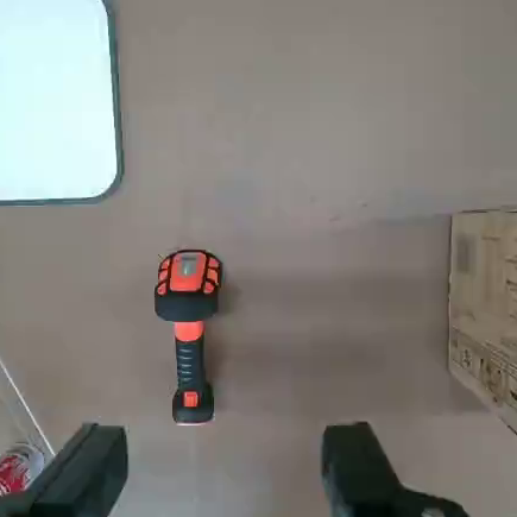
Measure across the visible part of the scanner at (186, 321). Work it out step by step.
Actual span: about 20.1 cm
Opposite edges: (179, 424), (191, 250)
Span in the image = sqrt((191 - 179)^2 + (424 - 250)^2) = 174 px
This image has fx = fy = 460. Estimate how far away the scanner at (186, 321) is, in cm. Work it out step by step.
Distance = focal length * actual span / span in the image = 460 * 20.1 / 174 = 53.1 cm
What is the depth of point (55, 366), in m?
0.593
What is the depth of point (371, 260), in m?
0.557
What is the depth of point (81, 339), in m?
0.586
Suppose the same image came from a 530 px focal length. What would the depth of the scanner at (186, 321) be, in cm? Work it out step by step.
Distance = focal length * actual span / span in the image = 530 * 20.1 / 174 = 61.2 cm
